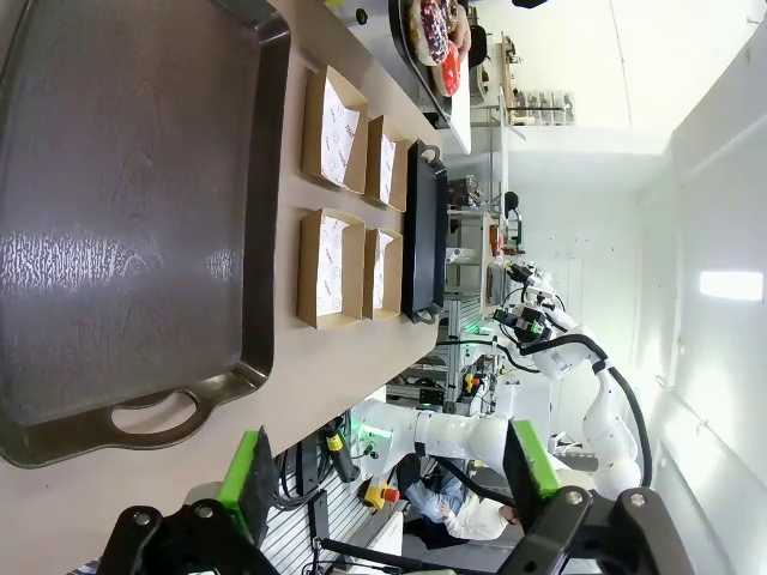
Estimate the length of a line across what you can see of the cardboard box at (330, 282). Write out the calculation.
Real size ≈ 15.6 cm
Opposite edges: (329, 328), (334, 210)
Size in pixels = √((334 - 329)² + (328 - 210)²) = 118 px
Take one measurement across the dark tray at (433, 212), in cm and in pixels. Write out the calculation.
Real size ≈ 41.4 cm
Opposite edges: (423, 321), (428, 146)
Size in pixels = √((428 - 423)² + (321 - 146)²) = 175 px
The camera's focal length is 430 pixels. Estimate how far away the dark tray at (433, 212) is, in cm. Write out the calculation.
Depth = focal length · real size / size in pixels = 430 · 41.4 / 175 = 101.7 cm
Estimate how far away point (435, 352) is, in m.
2.648
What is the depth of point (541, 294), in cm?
110.1
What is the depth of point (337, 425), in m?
0.903
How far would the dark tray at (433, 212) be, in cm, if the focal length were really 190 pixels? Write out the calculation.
Depth = focal length · real size / size in pixels = 190 · 41.4 / 175 = 44.9 cm
